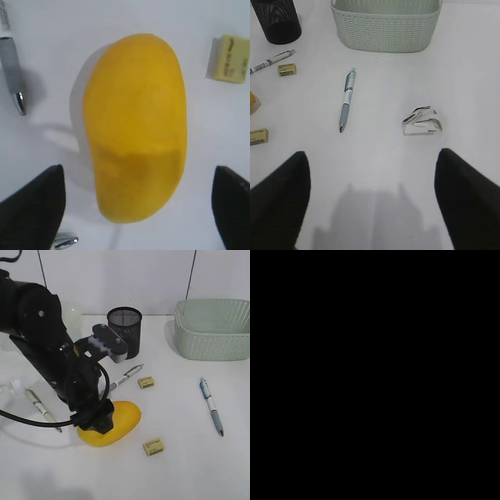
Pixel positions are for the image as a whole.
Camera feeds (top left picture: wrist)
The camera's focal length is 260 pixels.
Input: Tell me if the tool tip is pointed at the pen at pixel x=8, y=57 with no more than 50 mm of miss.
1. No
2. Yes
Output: 1
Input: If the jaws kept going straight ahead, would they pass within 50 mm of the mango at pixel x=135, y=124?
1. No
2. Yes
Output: 2
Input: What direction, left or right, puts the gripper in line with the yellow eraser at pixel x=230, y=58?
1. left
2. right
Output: 2
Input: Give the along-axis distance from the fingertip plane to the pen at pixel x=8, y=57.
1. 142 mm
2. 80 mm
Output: 2
